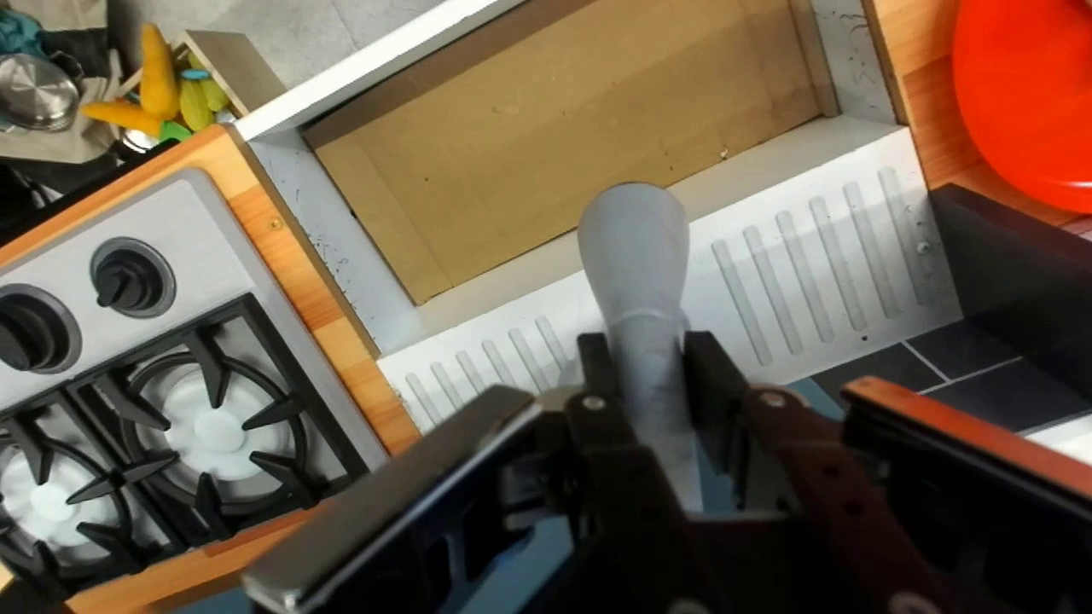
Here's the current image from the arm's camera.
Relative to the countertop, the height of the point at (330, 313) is 0.0 inches.
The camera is 13.8 inches above the countertop.
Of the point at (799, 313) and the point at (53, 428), the point at (53, 428) is higher.
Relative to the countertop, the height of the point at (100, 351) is 1.3 inches.
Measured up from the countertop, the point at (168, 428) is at 1.6 inches.
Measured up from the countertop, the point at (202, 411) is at 1.5 inches.
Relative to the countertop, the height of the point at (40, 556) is 1.4 inches.
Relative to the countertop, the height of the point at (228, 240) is 0.9 inches.
